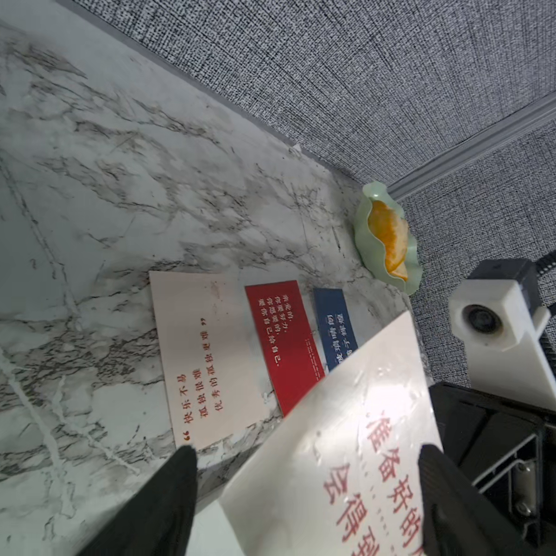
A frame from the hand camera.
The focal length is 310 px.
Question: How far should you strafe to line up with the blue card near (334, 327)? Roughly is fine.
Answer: To line the gripper up with the blue card near (334, 327), it needs to move 5 cm to the right.

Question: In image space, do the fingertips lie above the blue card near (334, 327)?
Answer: No.

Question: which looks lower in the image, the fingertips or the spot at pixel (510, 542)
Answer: In the image, the spot at pixel (510, 542) appears lower than the fingertips.

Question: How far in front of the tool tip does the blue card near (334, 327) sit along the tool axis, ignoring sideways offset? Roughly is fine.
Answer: The axial distance from the jaws to the blue card near (334, 327) is 31 cm.

